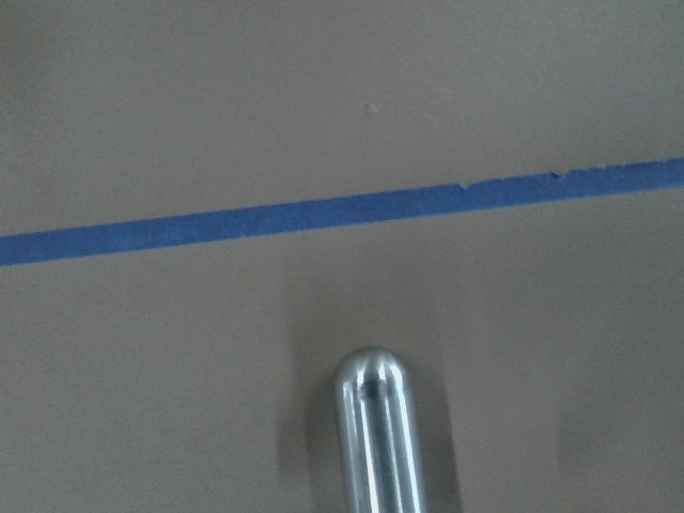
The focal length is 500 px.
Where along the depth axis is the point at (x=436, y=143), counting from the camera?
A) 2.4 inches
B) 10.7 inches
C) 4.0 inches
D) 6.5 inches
D
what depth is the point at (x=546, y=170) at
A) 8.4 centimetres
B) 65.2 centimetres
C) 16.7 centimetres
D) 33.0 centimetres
C
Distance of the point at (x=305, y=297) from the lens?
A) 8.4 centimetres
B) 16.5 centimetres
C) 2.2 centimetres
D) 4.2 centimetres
B
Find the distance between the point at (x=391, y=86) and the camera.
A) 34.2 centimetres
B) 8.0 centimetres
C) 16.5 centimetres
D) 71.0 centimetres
C
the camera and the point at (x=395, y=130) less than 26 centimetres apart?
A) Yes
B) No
A
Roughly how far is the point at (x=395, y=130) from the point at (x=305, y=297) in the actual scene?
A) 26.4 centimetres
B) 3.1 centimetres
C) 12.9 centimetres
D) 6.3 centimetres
D
